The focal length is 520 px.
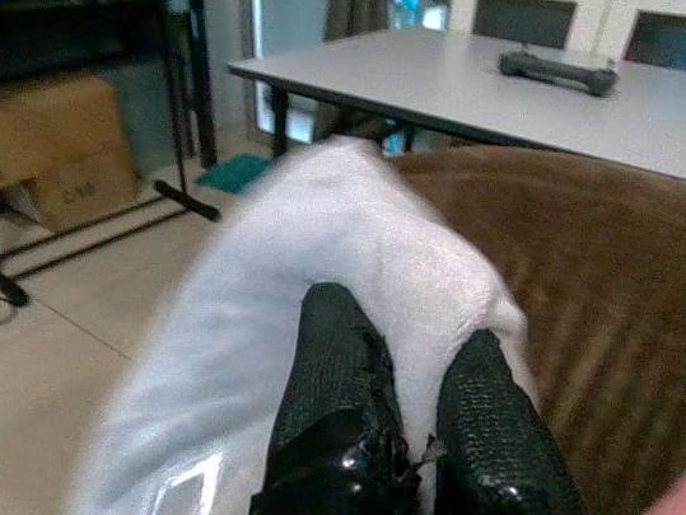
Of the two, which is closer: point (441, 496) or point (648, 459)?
point (441, 496)

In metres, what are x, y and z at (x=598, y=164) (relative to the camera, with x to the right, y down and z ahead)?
(0.291, -0.105, 0.579)

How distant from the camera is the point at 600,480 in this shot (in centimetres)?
50.0

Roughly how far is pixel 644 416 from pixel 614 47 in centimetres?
95.4

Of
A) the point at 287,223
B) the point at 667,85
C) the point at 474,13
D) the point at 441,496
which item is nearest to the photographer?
the point at 441,496

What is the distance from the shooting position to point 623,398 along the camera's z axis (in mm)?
485

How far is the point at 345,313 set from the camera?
0.073 m

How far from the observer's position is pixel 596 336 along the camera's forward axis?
19.85 inches

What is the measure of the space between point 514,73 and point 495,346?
3.163 ft

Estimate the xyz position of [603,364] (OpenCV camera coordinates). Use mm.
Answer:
(257, 106, 498)

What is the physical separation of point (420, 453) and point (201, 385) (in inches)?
2.67

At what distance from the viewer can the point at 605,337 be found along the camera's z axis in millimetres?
499

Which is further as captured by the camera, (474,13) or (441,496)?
(474,13)

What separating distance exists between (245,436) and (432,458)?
0.059 meters

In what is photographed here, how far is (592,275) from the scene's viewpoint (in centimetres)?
51.5

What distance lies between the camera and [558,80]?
36.03 inches

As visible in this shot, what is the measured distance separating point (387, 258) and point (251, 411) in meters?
0.053

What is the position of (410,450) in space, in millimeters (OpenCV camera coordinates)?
(8, 24, 64)

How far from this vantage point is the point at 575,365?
51.3 cm

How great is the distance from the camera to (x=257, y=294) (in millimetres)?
113

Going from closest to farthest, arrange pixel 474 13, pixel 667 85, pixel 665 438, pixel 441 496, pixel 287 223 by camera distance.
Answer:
pixel 441 496 < pixel 287 223 < pixel 665 438 < pixel 667 85 < pixel 474 13

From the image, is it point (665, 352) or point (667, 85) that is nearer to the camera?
point (665, 352)
